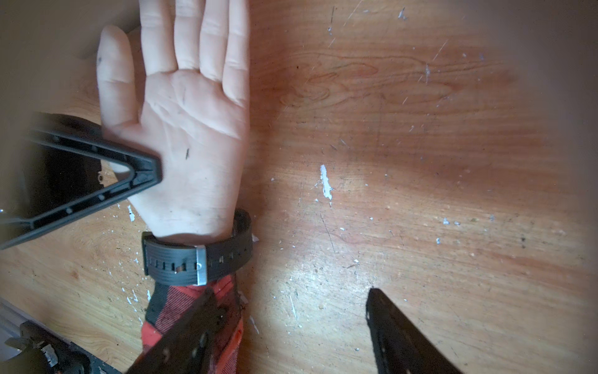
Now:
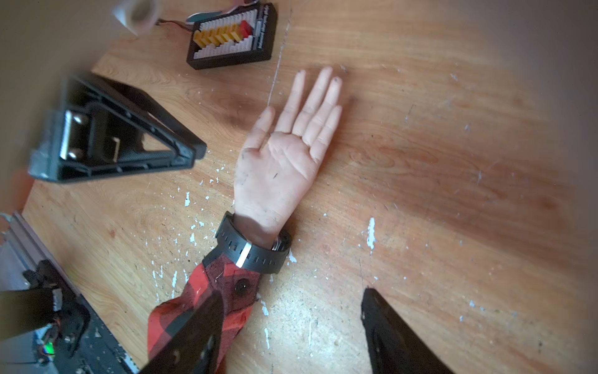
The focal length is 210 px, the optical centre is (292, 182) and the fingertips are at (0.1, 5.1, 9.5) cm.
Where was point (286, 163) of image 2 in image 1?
[194, 126]
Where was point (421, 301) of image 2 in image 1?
[394, 236]
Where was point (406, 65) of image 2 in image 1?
out of view
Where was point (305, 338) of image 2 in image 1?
[289, 312]
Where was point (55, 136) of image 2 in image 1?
out of view
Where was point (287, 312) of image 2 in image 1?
[266, 293]
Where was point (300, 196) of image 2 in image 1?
[240, 167]
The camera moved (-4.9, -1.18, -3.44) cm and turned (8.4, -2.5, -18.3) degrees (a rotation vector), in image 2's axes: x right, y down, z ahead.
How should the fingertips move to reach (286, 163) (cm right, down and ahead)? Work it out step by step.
Same point in image 1: (194, 126)
Lens distortion: small
Without the rotation = (194, 126) rotated by (-8.4, 2.5, 18.3) degrees = (225, 133)
Shift in x = 225 - 286 = -61 px
Pixels from centre = 225 - 292 = -67 px
Depth = (focal length × move right - pixels from centre × move ahead) / shift = (210 × (-4.9) - (-67) × (-3.44)) / (-61) = (-1029 - 230.48) / (-61) = -1259.48 / (-61) = 20.6 cm
Right of the camera ≈ -0.6 cm
Down from the camera ≈ -1.7 cm
From the fingertips = (right, down, depth) - fingertips = (-0.6, -1.7, 20.6) - (0.1, 5.1, 9.5) = (-0.7, -6.8, 11.1) cm
Between the fingers? no
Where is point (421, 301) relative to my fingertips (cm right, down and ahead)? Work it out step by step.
Same point in image 1: (394, 236)
Lens distortion: small
Without the rotation = (394, 236) rotated by (-8.4, 2.5, 18.3) degrees = (383, 306)
Shift in x = 383 - 421 = -38 px
Pixels from centre = 383 - 292 = 91 px
Depth = (focal length × move right - pixels from centre × move ahead) / shift = (210 × (-4.9) - 91 × (-3.44)) / (-38) = (-1029 - (-313.04)) / (-38) = -715.96 / (-38) = 18.8 cm
Right of the camera ≈ 11.6 cm
Down from the camera ≈ 9.9 cm
From the fingertips = (right, down, depth) - fingertips = (11.6, 9.9, 18.8) - (0.1, 5.1, 9.5) = (11.5, 4.8, 9.3) cm
Between the fingers? no
